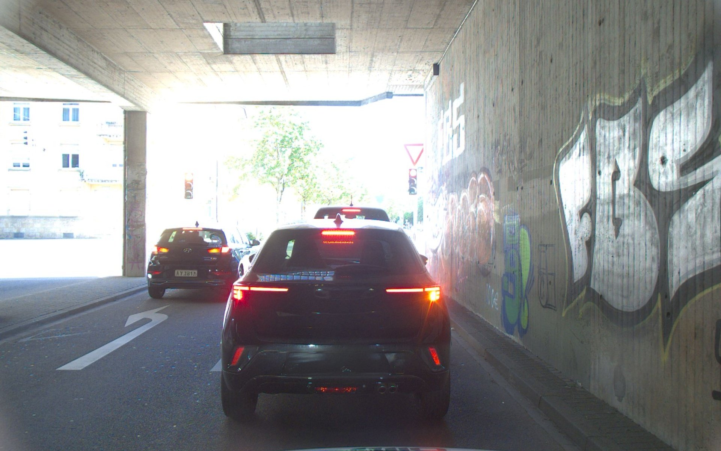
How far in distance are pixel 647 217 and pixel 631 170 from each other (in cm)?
43

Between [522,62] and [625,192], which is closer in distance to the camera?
[625,192]

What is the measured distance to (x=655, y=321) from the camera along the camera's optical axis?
429cm

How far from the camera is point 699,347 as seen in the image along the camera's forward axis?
12.4 ft

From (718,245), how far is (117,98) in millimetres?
13047

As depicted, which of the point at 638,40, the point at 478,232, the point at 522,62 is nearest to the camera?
the point at 638,40

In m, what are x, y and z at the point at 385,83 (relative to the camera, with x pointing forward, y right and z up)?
(15.42, 0.49, 3.36)

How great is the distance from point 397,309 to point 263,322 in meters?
0.96

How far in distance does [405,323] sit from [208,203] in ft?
184

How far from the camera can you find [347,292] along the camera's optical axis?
4181 mm

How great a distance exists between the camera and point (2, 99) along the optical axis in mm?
8764

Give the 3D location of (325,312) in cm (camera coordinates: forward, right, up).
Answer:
(425, -28, -61)

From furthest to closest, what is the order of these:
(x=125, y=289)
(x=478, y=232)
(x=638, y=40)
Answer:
1. (x=125, y=289)
2. (x=478, y=232)
3. (x=638, y=40)

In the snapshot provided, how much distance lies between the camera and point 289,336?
431 centimetres

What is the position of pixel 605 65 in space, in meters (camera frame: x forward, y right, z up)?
(5.16, 2.03, 1.26)

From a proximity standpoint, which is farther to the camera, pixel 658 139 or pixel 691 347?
pixel 658 139

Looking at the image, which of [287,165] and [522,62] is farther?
[287,165]

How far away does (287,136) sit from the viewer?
53.8 metres

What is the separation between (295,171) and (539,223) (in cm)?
5628

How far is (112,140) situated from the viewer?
47.0 meters

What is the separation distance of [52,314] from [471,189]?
6910mm

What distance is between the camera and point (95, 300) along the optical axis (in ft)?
35.9

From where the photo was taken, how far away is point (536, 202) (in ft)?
22.6
